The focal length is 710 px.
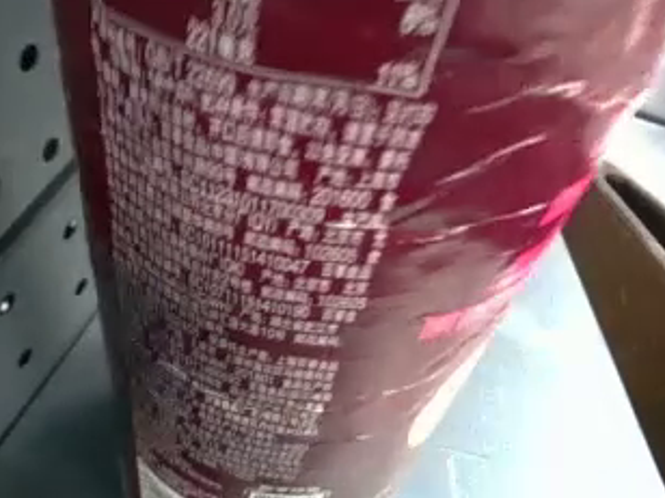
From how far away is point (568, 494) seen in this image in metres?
0.186

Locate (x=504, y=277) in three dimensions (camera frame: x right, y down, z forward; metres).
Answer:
(0.017, 0.003, 0.078)

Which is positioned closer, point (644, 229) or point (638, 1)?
point (638, 1)

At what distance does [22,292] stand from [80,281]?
0.030 m

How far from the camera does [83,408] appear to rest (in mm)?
176

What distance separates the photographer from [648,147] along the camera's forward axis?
28.0 centimetres

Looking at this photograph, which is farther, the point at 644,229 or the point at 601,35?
the point at 644,229

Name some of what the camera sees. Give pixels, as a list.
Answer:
- can (348, 136)

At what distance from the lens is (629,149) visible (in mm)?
277

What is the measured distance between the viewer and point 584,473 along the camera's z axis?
0.623ft

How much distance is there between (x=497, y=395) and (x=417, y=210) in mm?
144

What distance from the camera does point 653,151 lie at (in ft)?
0.918

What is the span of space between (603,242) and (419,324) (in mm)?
50

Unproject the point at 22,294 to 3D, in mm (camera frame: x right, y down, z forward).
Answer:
(-71, 11, 153)

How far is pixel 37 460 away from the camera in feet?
0.540

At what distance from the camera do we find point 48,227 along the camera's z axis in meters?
0.155
